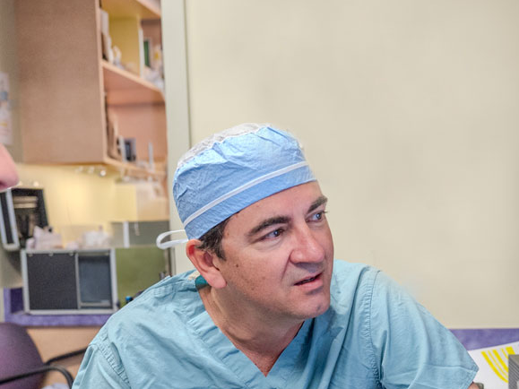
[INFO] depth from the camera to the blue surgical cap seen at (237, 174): 1.442 meters
